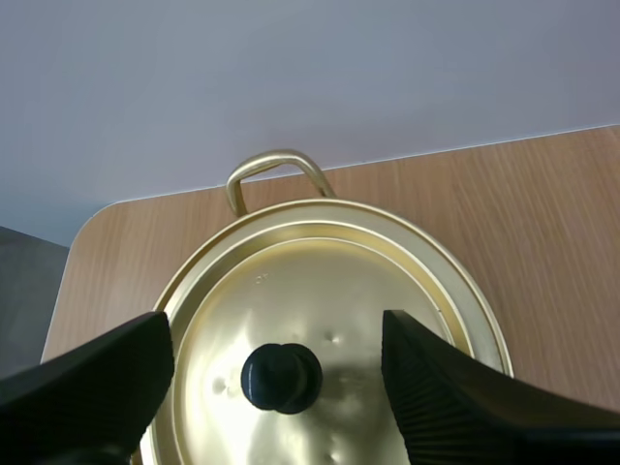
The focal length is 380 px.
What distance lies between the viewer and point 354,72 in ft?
0.637

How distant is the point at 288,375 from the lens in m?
0.138

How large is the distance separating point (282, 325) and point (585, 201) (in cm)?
19.1

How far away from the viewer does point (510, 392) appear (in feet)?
0.216

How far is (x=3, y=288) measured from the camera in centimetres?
143.8

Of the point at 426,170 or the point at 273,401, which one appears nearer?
the point at 273,401

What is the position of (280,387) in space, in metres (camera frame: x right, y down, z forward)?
(-0.013, 0.057, 0.136)

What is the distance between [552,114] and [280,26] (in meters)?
0.171

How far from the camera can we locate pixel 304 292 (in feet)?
0.584

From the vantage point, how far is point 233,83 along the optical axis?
20.2cm

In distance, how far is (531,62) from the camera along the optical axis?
188mm

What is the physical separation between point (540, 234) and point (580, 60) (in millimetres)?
94

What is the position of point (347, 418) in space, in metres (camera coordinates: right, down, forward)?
(0.012, 0.075, 0.149)

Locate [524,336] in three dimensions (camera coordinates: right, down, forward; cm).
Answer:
(11.4, 5.8, 20.6)

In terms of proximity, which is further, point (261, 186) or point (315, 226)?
point (261, 186)

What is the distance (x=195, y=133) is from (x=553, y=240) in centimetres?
22.9

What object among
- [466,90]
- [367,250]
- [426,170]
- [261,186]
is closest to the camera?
[367,250]

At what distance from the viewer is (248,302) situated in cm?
18.4

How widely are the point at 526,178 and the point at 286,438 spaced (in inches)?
8.01

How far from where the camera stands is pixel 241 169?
0.627 ft

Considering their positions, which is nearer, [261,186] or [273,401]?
[273,401]

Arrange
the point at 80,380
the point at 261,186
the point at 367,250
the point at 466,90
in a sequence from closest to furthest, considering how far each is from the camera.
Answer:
1. the point at 80,380
2. the point at 367,250
3. the point at 466,90
4. the point at 261,186

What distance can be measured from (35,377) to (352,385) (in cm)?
11.3
